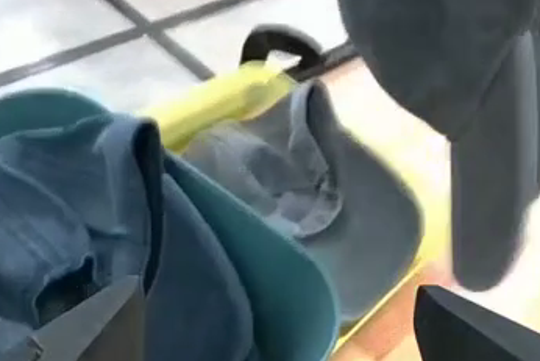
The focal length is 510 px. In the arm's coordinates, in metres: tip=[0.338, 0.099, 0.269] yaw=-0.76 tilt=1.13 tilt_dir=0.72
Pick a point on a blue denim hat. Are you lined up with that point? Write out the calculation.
Blue denim hat: at (49, 214)
Spot straight below the gripper: below the picture
Error right in the picture ≈ -0.111 m
Error up in the picture ≈ 0.159 m
Picture right, in the arm's axes = (cos(yaw), sin(yaw)) = (cos(-0.76), sin(-0.76)) = (0.725, -0.689)
Picture up, in the arm's axes = (-sin(yaw), cos(yaw)) = (0.689, 0.725)
Move = error right * picture right + error up * picture up = -0.111 * (0.725, -0.689) + 0.159 * (0.689, 0.725) = (0.029, 0.192) m
Target = tip + move = (0.338, 0.099) + (0.029, 0.192) = (0.367, 0.291) m
Length of the move = sqrt(0.029^2 + 0.192^2) = 0.194 m
Lined up (within 0.02 m)? 0.194 >= 0.02, so no
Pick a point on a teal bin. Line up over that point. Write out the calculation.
Teal bin: at (294, 308)
Spot straight below the gripper: below the picture
Error right in the picture ≈ 0.045 m
Error up in the picture ≈ 0.118 m
Picture right, in the arm's axes = (cos(yaw), sin(yaw)) = (cos(-0.76), sin(-0.76)) = (0.725, -0.689)
Picture up, in the arm's axes = (-sin(yaw), cos(yaw)) = (0.689, 0.725)
Move = error right * picture right + error up * picture up = 0.045 * (0.725, -0.689) + 0.118 * (0.689, 0.725) = (0.114, 0.055) m
Target = tip + move = (0.338, 0.099) + (0.114, 0.055) = (0.452, 0.154) m
Length of the move = sqrt(0.114^2 + 0.055^2) = 0.127 m
Lined up already (within 0.02 m)? 0.127 >= 0.02, so no
